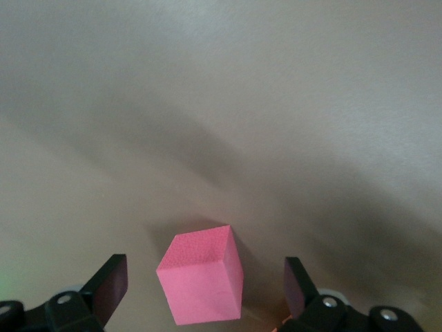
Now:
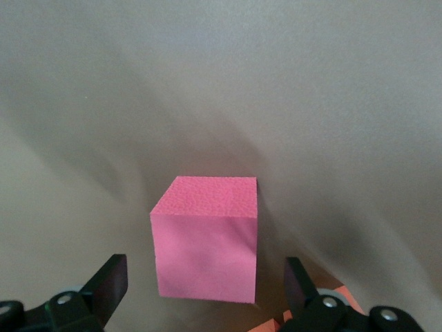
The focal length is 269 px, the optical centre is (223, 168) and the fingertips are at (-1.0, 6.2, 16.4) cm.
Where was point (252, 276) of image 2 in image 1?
[232, 300]
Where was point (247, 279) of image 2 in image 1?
[229, 304]
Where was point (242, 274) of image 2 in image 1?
[225, 300]
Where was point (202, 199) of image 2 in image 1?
[190, 252]
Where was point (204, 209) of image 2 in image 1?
[190, 261]
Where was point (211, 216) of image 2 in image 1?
[194, 265]
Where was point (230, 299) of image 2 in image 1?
[223, 319]
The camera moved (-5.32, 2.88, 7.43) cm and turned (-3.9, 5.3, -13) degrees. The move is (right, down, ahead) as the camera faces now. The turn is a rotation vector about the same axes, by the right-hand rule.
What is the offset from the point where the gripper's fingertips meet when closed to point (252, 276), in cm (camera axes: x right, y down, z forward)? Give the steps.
Match in image 1: (232, 300)
Lens distortion: small
Corrected for the turn = (232, 300) rotated by (3.9, -5.3, 13) degrees = (180, 275)
Shift in x = 180 - 252 = -72 px
Pixels from centre = 180 - 223 = -43 px
Depth = (focal length * move right - pixels from centre * move ahead) / shift = (269 * (-5.32) - (-43) * 7.43) / (-72) = (-1431.08 - (-319.49)) / (-72) = -1111.59 / (-72) = 15.4 cm
Right of the camera = (x - centre x) * depth / focal length = (252 - 223) * 15.4 / 269 = 1.7 cm
Down from the camera = (y - centre y) * depth / focal length = (276 - 168) * 15.4 / 269 = 6.2 cm
Offset = (right, down, depth) - fingertips = (1.7, 6.2, 15.4) - (-1.0, 6.2, 16.4) = (2.7, 0.0, -1.0) cm
Would the fingertips close on that exact spot? maybe
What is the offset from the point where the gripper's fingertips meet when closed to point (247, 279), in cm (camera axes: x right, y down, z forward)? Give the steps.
Match in image 1: (229, 304)
Lens distortion: small
Corrected for the turn = (229, 304) rotated by (3.9, -5.3, 13) degrees = (176, 278)
Shift in x = 176 - 247 = -71 px
Pixels from centre = 176 - 223 = -47 px
Depth = (focal length * move right - pixels from centre * move ahead) / shift = (269 * (-5.32) - (-47) * 7.43) / (-71) = (-1431.08 - (-349.21)) / (-71) = -1081.87 / (-71) = 15.2 cm
Right of the camera = (x - centre x) * depth / focal length = (247 - 223) * 15.2 / 269 = 1.4 cm
Down from the camera = (y - centre y) * depth / focal length = (279 - 168) * 15.2 / 269 = 6.3 cm
Offset = (right, down, depth) - fingertips = (1.4, 6.3, 15.2) - (-1.0, 6.2, 16.4) = (2.4, 0.1, -1.2) cm
Would the fingertips close on that exact spot? maybe
